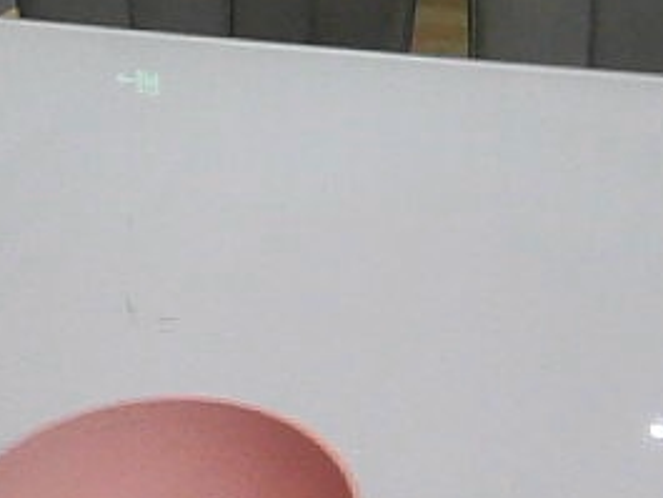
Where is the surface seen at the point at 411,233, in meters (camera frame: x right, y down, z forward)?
(0.044, -0.008, 0.680)

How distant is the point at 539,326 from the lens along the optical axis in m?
0.60

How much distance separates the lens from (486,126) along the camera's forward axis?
2.650 ft

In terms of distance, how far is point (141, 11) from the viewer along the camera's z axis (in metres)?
1.45

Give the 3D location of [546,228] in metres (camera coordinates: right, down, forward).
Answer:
(0.120, -0.011, 0.685)

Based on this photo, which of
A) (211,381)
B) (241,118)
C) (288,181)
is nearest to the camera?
(211,381)

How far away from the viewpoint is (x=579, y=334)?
0.59m

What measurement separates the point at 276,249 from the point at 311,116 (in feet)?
0.59

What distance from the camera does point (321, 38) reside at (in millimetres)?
1388

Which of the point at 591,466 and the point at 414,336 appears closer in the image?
the point at 591,466

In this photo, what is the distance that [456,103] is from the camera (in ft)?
2.76

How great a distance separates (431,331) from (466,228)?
108mm

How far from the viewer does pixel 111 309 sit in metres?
0.61

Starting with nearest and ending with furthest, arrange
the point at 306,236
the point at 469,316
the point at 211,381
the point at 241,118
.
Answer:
the point at 211,381 < the point at 469,316 < the point at 306,236 < the point at 241,118

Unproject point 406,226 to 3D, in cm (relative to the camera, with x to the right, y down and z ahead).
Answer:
(4.2, -1.3, 68.8)

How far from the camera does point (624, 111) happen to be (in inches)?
32.54

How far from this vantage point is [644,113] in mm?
822

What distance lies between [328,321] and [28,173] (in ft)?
0.81

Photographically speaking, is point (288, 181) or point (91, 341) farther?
point (288, 181)

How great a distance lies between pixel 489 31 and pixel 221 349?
29.20 inches

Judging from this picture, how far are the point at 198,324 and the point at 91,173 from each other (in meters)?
0.19

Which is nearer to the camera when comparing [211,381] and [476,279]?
[211,381]

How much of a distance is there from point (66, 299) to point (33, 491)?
0.21 m
